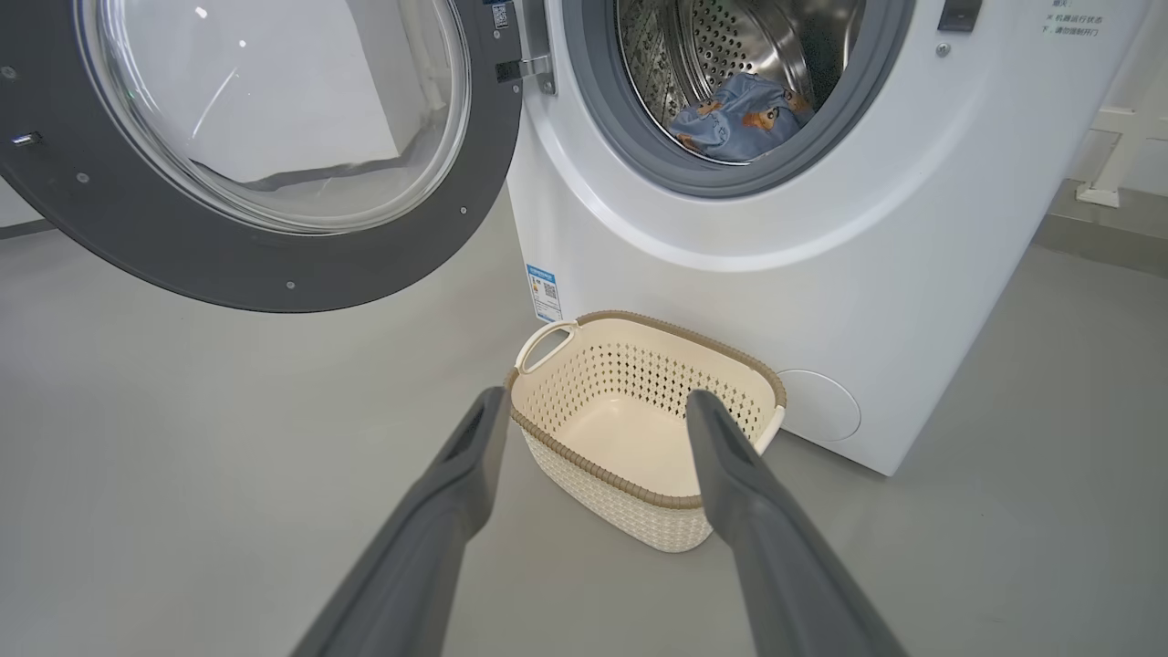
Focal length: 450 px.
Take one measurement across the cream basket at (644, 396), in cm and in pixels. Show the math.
Real size ≈ 23.7 cm
Edge pixels: (576, 499), (688, 331)
Apparent size = √((688 − 576)² + (499 − 331)²) = 202 px
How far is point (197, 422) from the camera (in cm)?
68.2
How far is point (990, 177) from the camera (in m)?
0.303
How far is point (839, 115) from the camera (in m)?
0.358
